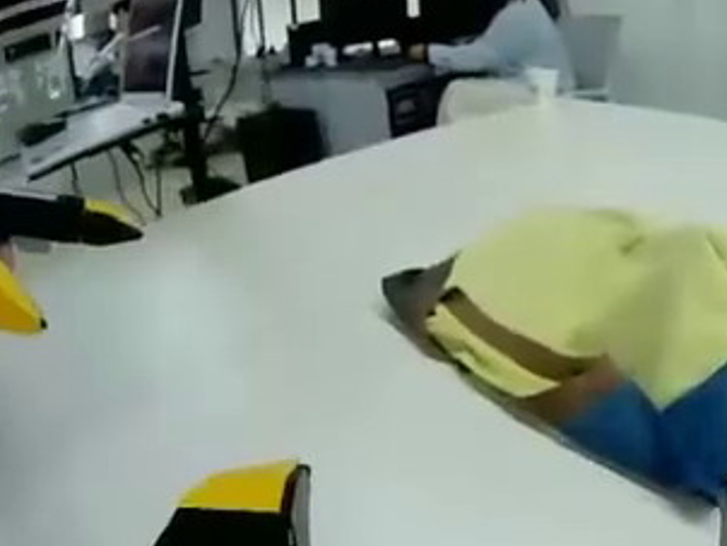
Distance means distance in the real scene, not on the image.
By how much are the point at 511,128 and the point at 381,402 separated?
68.4cm

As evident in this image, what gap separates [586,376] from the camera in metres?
0.24

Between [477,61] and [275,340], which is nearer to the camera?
[275,340]

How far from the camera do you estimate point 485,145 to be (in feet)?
2.44

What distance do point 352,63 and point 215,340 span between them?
7.849 ft

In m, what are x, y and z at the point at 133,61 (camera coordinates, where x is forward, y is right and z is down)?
(0.815, -0.446, -0.366)

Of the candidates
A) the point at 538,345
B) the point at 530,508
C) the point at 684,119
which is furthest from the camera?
the point at 684,119

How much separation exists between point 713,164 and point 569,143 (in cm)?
22.7

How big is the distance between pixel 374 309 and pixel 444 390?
0.357 feet

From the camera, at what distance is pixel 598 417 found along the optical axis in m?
0.23

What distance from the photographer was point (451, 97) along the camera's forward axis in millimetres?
2025

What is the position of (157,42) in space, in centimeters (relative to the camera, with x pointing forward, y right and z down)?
(70.8, -34.9, -34.8)

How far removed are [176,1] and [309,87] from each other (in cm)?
201.0

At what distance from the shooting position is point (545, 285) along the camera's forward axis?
1.086 ft

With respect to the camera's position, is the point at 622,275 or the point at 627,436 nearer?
the point at 627,436

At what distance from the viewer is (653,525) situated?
0.18 m

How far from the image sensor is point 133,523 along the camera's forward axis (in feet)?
0.76

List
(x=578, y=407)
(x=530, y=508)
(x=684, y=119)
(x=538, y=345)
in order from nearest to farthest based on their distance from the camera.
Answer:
(x=530, y=508)
(x=578, y=407)
(x=538, y=345)
(x=684, y=119)

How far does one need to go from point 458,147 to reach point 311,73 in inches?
80.24

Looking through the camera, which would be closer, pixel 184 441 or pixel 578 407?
pixel 578 407

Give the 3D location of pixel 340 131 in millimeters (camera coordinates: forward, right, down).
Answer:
(2501, -133, -703)

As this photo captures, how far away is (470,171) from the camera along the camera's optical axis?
63.9cm

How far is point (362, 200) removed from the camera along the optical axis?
1.960ft
